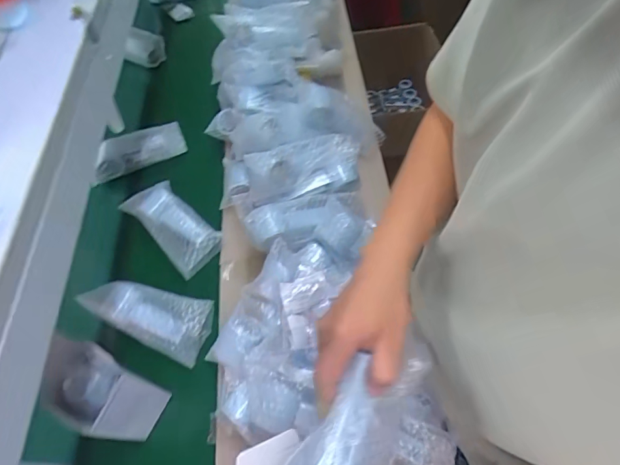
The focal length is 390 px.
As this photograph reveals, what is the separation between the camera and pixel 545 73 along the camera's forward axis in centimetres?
21.7

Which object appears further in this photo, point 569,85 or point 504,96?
point 504,96

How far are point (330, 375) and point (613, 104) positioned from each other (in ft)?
0.85

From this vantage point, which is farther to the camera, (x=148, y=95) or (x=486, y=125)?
(x=148, y=95)

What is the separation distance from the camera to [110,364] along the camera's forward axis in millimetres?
496

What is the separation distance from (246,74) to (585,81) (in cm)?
71.6

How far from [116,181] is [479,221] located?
0.81 m

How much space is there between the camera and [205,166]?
930 mm

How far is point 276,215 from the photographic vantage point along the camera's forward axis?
2.088ft

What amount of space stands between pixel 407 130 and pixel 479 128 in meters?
1.18

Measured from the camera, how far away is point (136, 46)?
1.04 metres

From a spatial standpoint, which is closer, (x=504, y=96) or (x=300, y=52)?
(x=504, y=96)

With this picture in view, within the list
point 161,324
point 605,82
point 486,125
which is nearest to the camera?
point 605,82

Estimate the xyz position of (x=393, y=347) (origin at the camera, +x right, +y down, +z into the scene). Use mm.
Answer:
(70, 96, 326)

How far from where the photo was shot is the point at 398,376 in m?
0.32

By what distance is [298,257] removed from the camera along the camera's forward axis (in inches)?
25.12

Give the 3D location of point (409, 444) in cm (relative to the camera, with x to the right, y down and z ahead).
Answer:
(12.9, 27.5, 50.5)

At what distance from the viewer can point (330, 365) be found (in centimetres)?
32.4

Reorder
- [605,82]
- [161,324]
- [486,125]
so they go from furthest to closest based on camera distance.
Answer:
[161,324]
[486,125]
[605,82]

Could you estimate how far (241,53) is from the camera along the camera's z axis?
833mm

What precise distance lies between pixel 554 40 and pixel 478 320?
21.2 centimetres

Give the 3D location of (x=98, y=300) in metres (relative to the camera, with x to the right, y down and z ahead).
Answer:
(-0.348, 0.111, 0.640)

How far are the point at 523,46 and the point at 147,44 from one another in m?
1.07
